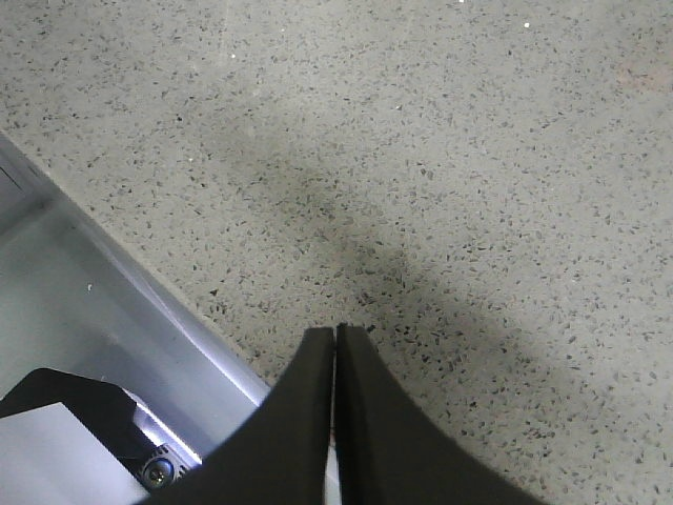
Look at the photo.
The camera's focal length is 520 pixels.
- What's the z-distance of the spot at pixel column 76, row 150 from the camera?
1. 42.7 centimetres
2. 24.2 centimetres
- 2.
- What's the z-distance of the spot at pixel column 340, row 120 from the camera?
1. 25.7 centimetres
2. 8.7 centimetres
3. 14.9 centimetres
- 1.
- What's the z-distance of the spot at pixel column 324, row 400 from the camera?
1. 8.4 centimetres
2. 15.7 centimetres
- 1.
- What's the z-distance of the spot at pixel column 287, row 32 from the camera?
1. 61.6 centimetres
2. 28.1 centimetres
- 2.
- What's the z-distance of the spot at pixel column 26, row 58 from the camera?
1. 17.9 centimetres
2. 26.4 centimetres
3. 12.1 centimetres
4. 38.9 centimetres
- 2.
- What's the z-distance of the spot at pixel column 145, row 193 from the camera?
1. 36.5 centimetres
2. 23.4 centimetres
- 2.
